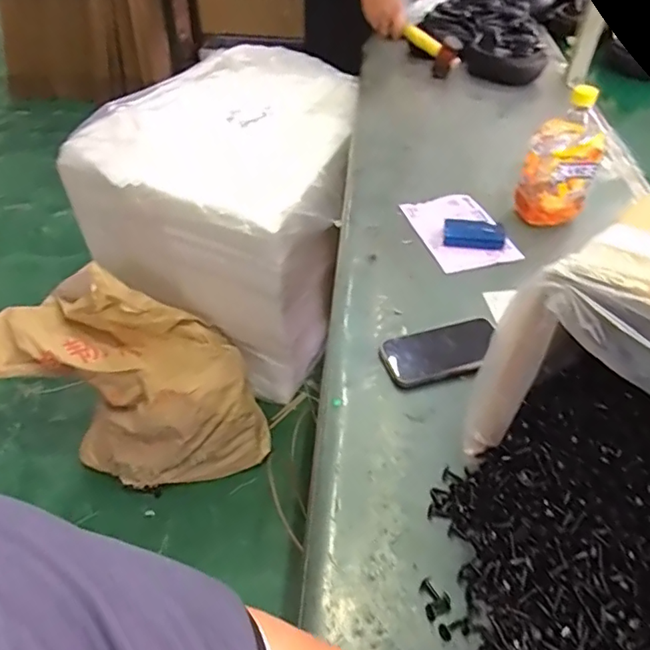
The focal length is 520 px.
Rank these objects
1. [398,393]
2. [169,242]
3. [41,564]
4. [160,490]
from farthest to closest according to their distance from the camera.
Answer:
[160,490] → [169,242] → [398,393] → [41,564]

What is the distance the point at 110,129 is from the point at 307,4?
31.94 inches

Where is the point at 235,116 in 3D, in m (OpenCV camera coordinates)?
(-0.212, -0.497, 1.249)

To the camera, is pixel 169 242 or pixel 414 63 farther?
pixel 414 63

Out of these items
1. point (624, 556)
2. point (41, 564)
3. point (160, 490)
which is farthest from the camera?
point (160, 490)

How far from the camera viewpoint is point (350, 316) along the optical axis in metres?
0.703

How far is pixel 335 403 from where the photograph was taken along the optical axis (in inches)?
23.44

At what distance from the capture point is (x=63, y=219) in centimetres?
229.7

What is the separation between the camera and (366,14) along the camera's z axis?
128.7 cm

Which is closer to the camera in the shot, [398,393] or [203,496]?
[398,393]

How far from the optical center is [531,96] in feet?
4.053

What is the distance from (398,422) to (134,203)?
33.01 inches

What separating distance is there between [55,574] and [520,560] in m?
0.403

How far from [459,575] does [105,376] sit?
3.134ft

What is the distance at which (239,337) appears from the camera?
143.8cm

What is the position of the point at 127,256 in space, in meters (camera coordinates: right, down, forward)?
(-0.499, -0.173, 1.321)

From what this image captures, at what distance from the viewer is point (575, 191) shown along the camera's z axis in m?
0.801

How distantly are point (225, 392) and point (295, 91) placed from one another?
2.629 ft

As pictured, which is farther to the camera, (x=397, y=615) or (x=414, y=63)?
(x=414, y=63)

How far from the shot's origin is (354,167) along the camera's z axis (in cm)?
101.4

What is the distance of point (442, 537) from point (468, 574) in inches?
1.52

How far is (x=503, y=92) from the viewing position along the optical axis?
126.0 cm

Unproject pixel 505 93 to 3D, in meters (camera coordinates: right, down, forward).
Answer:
(0.433, -0.557, 1.258)
